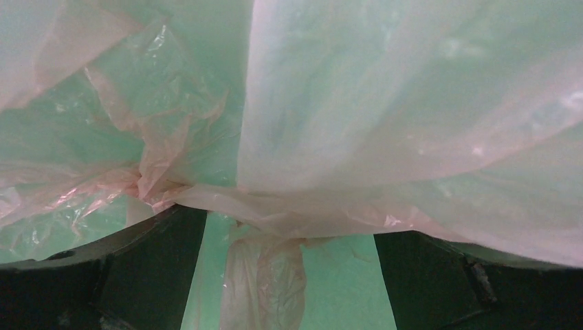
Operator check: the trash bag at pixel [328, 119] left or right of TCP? right
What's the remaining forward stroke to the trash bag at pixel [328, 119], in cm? 2.9 cm
